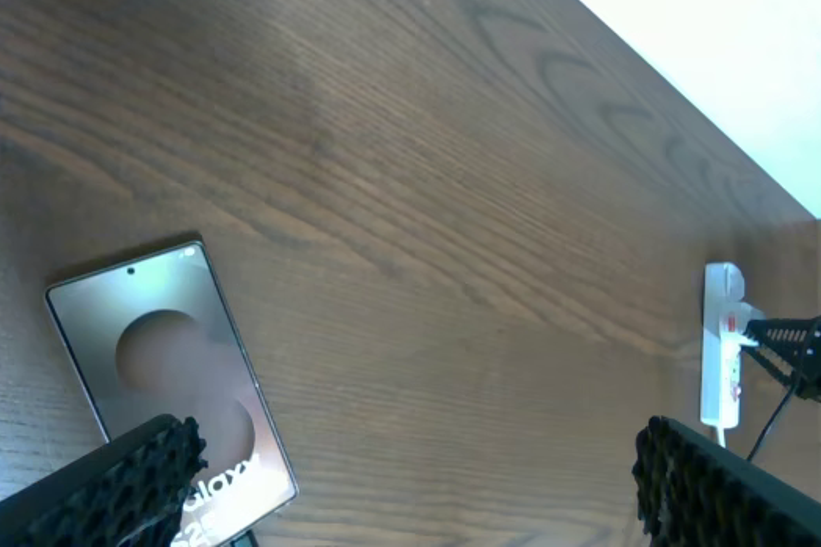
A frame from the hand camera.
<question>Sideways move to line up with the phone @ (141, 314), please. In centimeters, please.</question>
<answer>left: 14.6</answer>
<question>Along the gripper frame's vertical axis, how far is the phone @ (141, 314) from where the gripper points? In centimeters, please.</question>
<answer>down: 6.8</answer>
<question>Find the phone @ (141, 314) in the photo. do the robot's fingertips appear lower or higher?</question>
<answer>lower</answer>
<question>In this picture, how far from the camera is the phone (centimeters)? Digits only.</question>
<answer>26.6</answer>
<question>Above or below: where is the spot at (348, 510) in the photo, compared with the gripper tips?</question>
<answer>below</answer>
